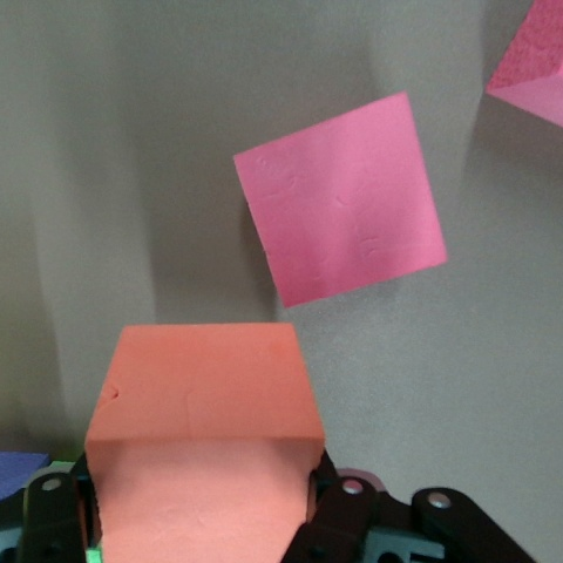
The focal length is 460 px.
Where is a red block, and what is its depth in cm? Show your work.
Location: (340, 198)
Edge pixels: (256, 227), (427, 176)
Size in pixels = √((427 - 256)² + (227 - 176)²) = 178 px
Real size ≈ 5.9 cm
Distance = focal length · real size / size in pixels = 460 · 5.9 / 178 = 15.2 cm
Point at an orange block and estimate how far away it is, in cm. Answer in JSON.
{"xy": [199, 440], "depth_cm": 11.3}
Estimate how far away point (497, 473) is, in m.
0.244
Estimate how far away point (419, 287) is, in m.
0.220
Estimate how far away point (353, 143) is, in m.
0.149
